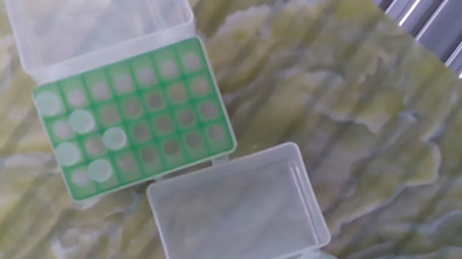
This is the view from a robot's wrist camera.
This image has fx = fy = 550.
A gripper closing on the grid at [134, 118] needs an opening of about 84 mm.
End to end, the grid at [134, 118] spans about 120 mm.
